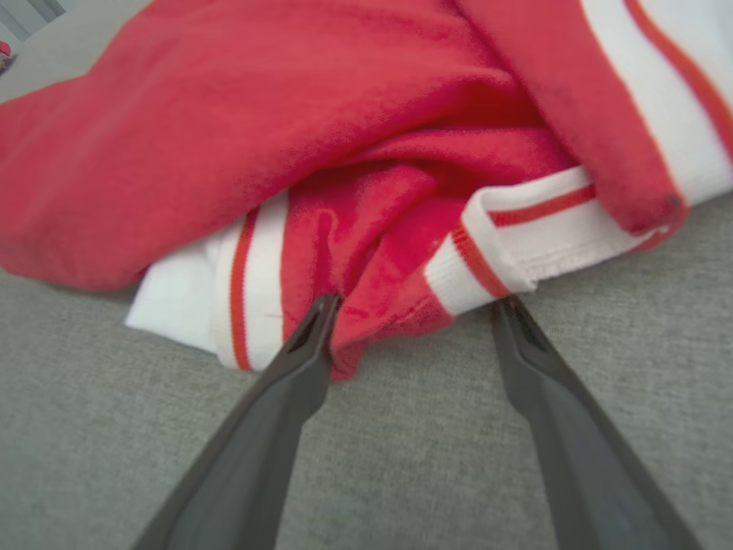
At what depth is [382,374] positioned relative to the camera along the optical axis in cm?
9.9

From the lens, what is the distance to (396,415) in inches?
3.69

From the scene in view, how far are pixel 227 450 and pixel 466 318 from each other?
62 mm

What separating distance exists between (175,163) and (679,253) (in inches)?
5.37

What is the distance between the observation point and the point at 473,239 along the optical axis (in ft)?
0.234

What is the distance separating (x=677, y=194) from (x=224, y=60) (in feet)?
0.388

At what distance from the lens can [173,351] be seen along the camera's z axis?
127 millimetres

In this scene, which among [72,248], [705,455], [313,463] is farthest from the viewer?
[72,248]

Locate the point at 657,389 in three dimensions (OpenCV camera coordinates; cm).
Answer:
(6.4, 2.5, 7.6)

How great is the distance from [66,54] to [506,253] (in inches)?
15.42

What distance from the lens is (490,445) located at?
8.4 cm

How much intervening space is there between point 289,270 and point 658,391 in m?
0.091

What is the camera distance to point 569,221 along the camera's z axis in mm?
74

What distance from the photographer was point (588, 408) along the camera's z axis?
0.215 ft

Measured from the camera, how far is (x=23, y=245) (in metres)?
0.140

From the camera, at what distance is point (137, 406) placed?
124mm

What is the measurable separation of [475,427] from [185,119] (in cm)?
11.3

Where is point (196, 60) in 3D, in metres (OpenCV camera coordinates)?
(-0.050, -0.064, 0.115)

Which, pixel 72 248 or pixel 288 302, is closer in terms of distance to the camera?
pixel 288 302

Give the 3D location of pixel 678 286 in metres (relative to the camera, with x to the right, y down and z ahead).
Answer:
(0.075, 0.003, 0.083)

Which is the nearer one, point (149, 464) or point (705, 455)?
point (705, 455)

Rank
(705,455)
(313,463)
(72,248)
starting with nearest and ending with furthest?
(705,455), (313,463), (72,248)

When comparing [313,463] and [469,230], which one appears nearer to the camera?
[469,230]
